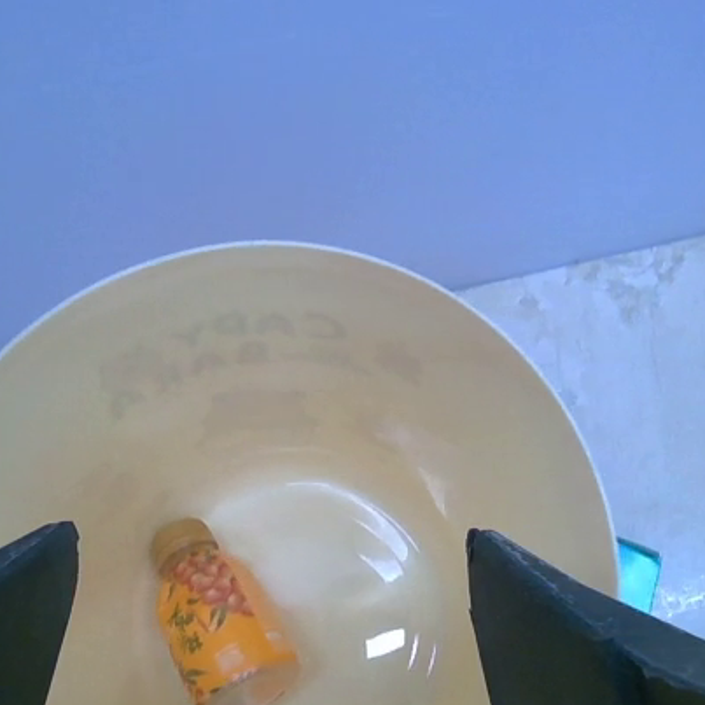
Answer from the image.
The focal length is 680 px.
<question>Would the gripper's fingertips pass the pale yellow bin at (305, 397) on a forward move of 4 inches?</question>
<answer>No</answer>
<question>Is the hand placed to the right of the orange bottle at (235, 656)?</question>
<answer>Yes</answer>
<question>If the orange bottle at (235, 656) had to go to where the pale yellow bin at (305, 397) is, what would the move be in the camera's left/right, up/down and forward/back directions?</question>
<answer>Right by 1.5 inches, up by 5.4 inches, forward by 0.4 inches</answer>
